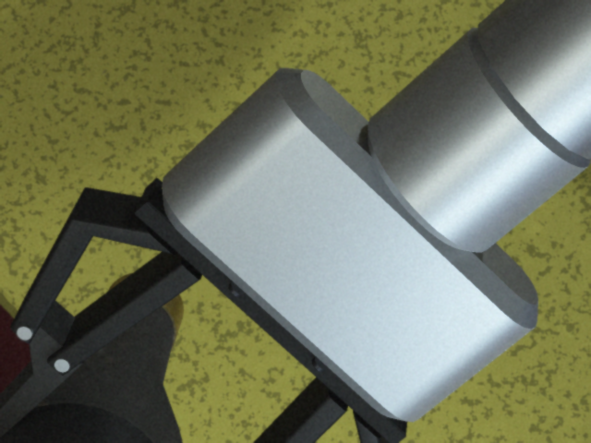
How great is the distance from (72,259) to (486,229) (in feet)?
0.397

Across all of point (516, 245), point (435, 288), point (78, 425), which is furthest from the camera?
point (516, 245)

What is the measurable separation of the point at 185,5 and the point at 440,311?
20.29 inches

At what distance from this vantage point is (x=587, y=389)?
91.7cm

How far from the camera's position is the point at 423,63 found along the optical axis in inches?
38.99

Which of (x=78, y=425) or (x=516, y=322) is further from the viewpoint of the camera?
(x=78, y=425)

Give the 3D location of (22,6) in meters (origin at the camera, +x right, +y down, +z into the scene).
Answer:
(-0.150, -0.118, 0.999)

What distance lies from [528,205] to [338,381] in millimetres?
84

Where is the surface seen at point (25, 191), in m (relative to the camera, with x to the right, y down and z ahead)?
(-0.142, -0.016, 0.954)

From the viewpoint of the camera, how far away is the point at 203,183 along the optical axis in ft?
1.673

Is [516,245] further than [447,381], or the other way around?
[516,245]

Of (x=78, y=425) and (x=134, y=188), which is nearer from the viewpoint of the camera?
(x=78, y=425)

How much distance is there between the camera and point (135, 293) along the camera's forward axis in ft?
1.743

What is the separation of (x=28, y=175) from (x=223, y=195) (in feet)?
1.528

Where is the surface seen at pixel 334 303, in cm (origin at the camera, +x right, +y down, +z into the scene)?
(1.1, 2.3, 52.0)

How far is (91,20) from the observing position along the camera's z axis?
0.996m

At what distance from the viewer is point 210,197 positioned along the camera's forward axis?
20.06 inches

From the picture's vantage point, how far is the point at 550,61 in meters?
0.473

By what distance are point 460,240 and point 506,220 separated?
0.014 metres

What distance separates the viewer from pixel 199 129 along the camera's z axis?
3.185 ft

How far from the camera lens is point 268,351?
3.024ft

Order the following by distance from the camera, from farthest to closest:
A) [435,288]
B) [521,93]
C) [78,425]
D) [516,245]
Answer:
1. [516,245]
2. [78,425]
3. [435,288]
4. [521,93]

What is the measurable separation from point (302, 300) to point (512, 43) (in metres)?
0.098
